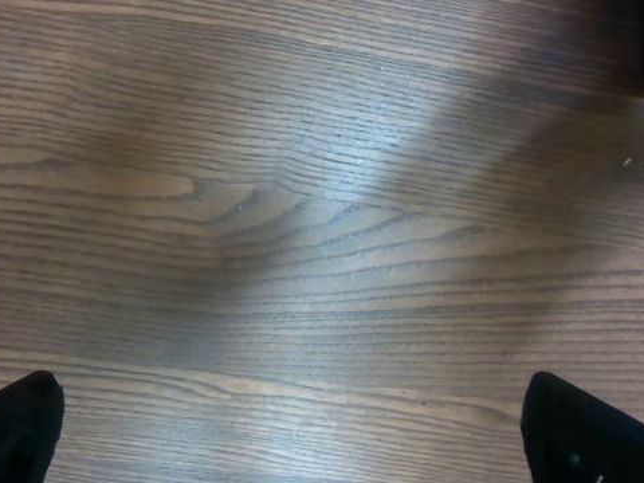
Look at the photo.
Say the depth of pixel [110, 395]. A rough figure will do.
Around 11 inches.
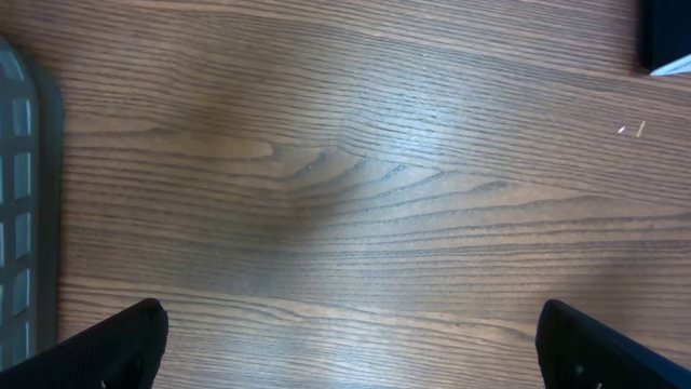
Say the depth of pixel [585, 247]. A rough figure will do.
Around 12 inches.
